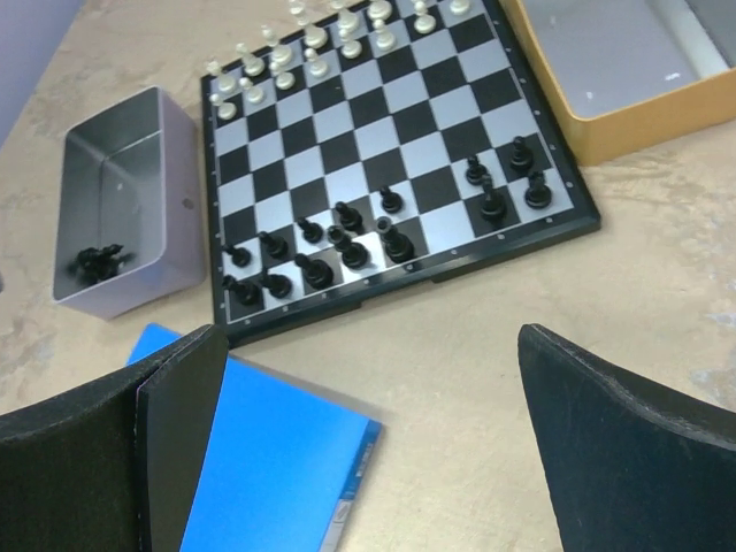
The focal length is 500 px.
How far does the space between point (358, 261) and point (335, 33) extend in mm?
230

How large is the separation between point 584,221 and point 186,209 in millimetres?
311

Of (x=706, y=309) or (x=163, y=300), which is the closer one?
(x=706, y=309)

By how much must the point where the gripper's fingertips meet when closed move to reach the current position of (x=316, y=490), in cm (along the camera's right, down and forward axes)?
(-3.2, 11.5, 15.7)

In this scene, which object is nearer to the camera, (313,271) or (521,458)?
(521,458)

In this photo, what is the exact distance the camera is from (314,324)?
1.203 feet

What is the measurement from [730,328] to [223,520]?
32.9 centimetres

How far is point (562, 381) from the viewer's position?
114 mm

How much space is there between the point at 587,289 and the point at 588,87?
0.499ft

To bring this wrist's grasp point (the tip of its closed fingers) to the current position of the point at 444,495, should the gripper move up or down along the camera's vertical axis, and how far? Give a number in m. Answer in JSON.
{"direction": "down", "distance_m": 0.113}

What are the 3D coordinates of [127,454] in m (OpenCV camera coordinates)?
(-0.044, 0.033, 0.091)

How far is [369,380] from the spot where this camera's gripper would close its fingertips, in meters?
0.19

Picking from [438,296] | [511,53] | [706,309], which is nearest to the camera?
[706,309]

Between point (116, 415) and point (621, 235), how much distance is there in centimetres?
30.9

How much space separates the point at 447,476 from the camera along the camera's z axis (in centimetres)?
29.7

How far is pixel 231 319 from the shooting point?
37.4cm

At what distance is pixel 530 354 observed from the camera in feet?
0.45

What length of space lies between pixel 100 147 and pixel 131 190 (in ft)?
0.21

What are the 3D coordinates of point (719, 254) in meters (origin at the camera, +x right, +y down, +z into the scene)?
(0.208, -0.013, 0.289)

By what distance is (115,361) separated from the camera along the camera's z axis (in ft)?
1.38

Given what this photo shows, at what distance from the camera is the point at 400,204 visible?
1.173ft

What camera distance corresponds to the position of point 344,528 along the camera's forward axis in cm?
30.7

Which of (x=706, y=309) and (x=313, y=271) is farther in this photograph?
(x=313, y=271)

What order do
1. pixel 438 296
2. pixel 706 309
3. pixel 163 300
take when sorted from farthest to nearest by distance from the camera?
pixel 163 300
pixel 438 296
pixel 706 309

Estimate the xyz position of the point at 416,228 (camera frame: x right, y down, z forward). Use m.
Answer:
(0.034, -0.033, 0.348)

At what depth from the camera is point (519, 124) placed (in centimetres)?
35.1

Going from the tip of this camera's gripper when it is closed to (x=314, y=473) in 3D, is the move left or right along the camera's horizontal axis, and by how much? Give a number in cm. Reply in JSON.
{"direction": "left", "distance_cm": 3.4}
